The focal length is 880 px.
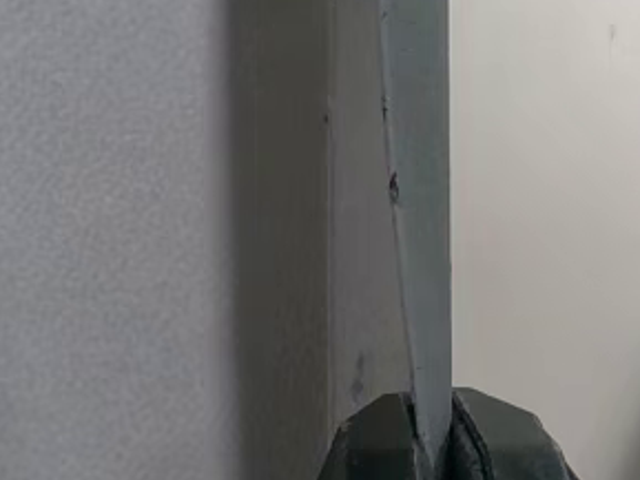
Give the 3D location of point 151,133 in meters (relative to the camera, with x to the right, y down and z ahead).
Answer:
(-0.021, -0.013, 0.115)

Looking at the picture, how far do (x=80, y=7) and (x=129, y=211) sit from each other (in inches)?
1.08

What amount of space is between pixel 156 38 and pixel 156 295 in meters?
0.03

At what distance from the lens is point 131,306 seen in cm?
10.9

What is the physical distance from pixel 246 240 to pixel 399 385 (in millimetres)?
35

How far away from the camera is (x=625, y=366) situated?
0.14m

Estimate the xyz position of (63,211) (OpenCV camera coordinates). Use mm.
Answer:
(-32, -3, 110)

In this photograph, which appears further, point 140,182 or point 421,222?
point 140,182

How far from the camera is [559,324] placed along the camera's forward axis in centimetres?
13.4

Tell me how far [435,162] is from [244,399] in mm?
41

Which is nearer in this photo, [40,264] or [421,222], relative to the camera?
[421,222]

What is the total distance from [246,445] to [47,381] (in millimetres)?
25

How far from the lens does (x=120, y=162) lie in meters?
0.11

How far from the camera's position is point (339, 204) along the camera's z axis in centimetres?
11.2

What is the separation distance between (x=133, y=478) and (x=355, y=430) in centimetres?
3.8

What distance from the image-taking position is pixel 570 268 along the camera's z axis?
13.6 cm

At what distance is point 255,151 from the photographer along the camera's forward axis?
0.385 feet

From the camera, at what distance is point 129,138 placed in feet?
0.38

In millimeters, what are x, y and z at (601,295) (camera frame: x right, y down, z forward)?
(44, 9, 136)

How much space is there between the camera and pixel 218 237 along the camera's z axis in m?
0.11
